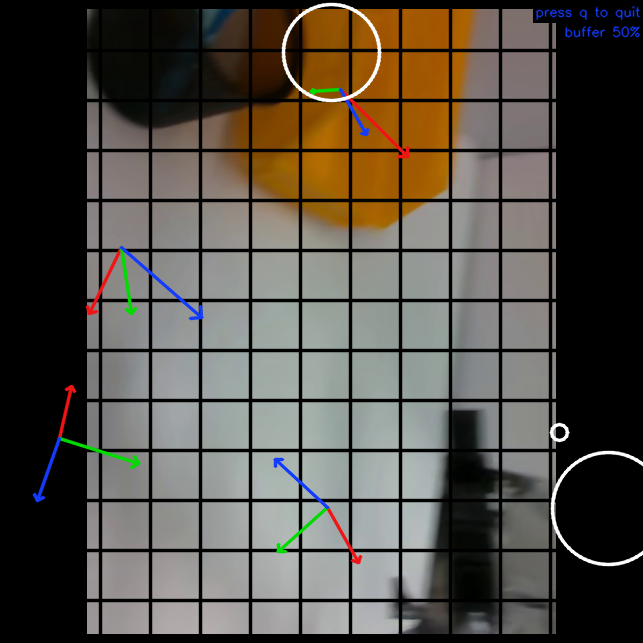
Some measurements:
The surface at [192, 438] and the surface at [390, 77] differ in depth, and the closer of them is the surface at [192, 438].
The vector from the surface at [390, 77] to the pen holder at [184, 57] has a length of 252 mm.
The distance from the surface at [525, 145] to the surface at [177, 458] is 597 mm.
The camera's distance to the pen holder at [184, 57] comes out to 301 mm.
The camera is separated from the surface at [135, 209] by 377 mm.
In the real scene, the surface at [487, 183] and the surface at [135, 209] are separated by 553 mm, point to point.
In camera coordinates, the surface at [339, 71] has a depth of 378 mm.
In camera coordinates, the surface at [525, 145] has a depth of 767 mm.
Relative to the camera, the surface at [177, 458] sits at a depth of 410 mm.
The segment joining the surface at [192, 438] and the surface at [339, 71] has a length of 264 mm.
